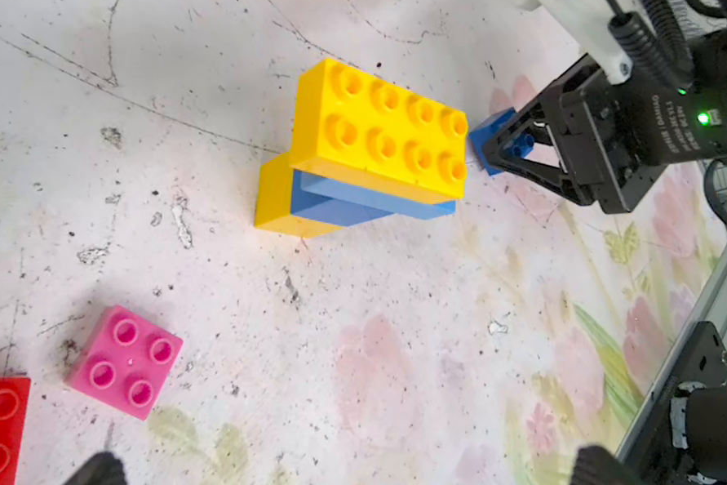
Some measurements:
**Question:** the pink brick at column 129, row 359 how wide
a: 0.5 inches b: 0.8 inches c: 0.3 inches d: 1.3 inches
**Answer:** d: 1.3 inches

